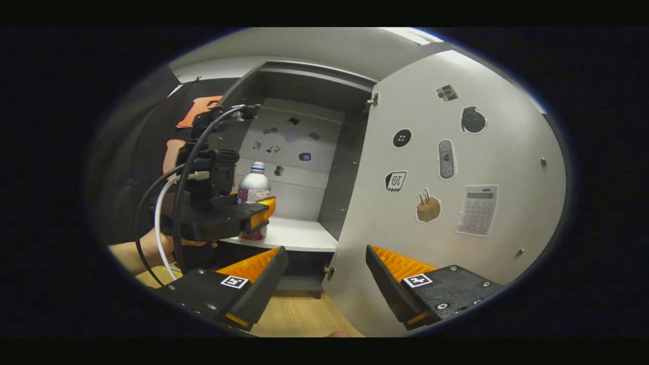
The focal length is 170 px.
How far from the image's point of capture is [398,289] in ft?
0.226

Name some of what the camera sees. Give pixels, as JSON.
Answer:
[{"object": "open cabinet door", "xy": [457, 167]}]

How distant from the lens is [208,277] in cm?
6.3

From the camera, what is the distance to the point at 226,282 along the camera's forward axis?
6.4 cm

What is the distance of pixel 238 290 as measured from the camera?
0.059 metres

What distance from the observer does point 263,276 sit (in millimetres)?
88

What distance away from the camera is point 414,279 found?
0.067m
